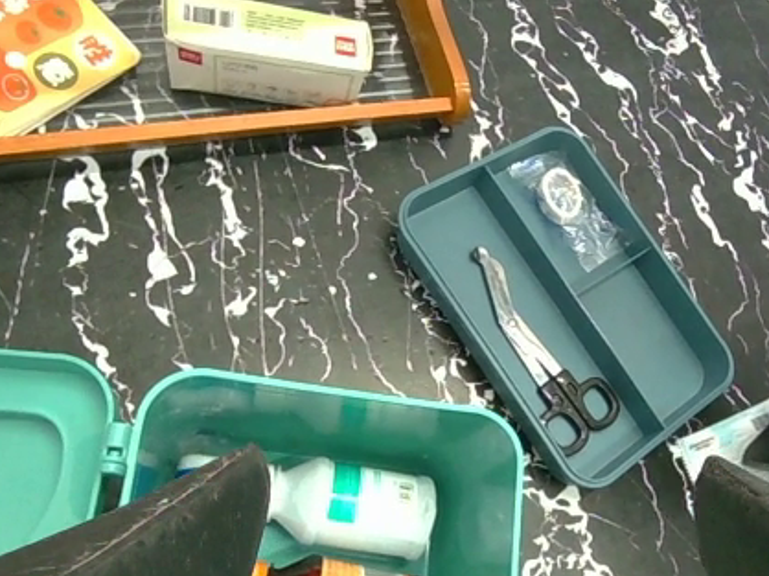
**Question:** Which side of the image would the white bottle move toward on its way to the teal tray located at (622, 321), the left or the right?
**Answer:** Right.

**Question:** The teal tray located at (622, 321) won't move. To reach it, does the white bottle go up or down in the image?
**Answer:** Up.

